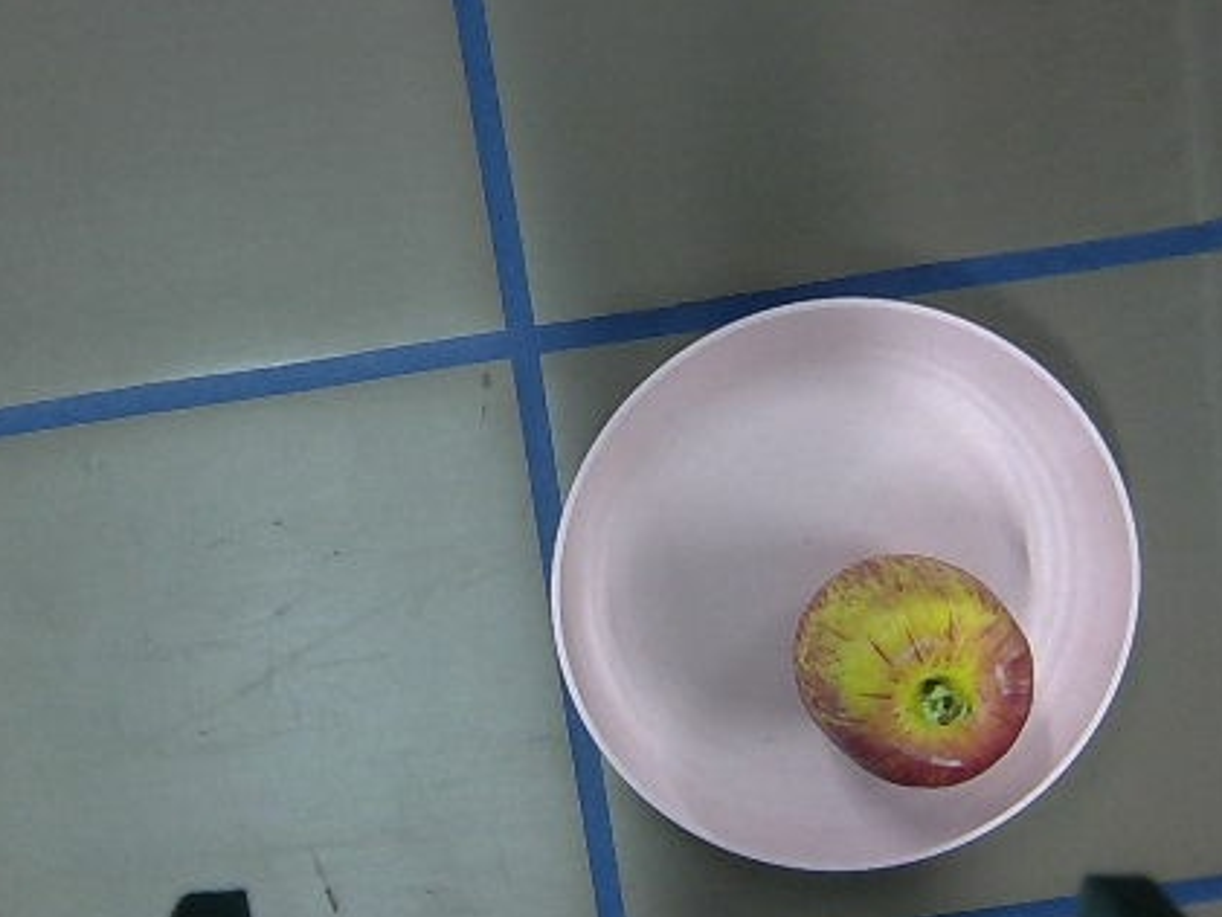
Tell me how wide the apple located at x=912, y=668 is. No need to be exact. 7 centimetres
Range to the apple located at x=912, y=668? No need to be exact. 41 centimetres
